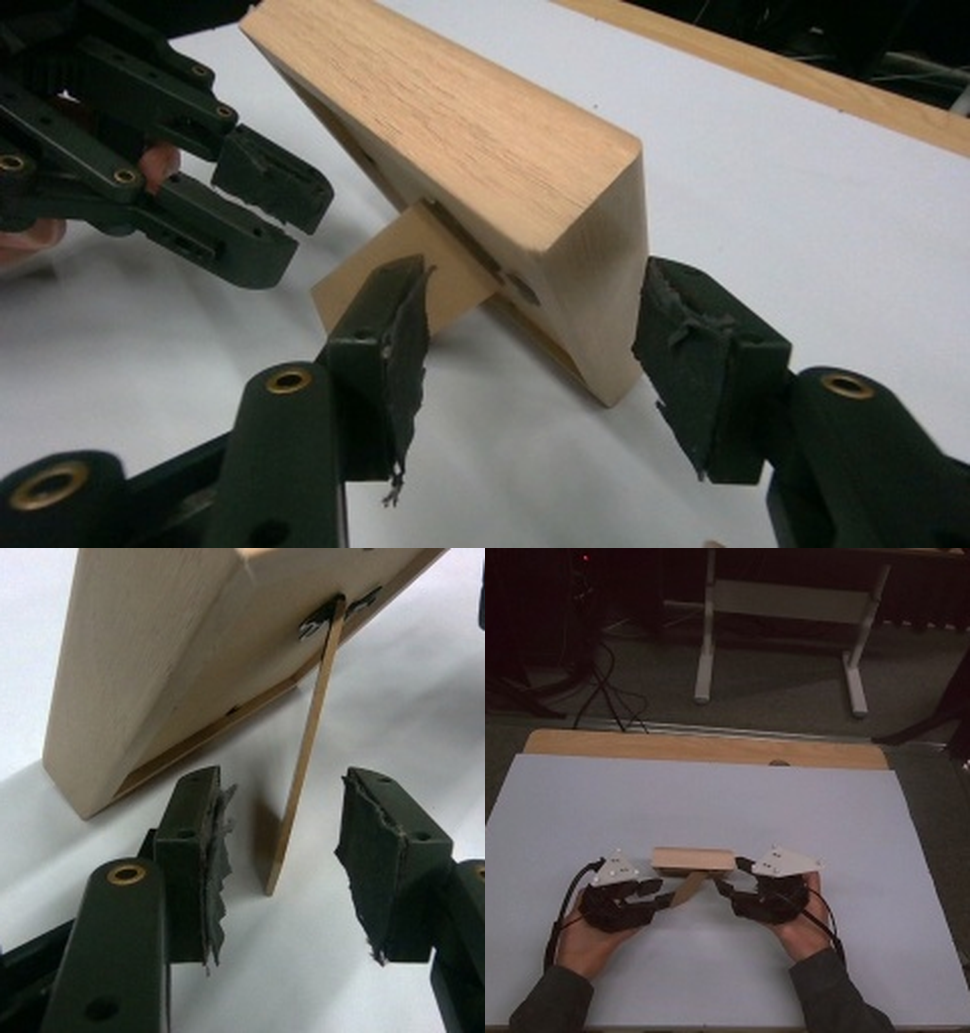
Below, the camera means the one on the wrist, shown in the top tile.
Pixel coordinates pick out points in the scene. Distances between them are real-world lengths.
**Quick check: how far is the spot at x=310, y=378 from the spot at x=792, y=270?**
Approximately 22.4 cm.

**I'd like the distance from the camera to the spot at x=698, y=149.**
28.6 cm or so.

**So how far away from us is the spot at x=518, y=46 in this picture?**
Its depth is about 38.1 cm.

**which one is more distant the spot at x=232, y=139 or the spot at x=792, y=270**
The spot at x=792, y=270 is further.

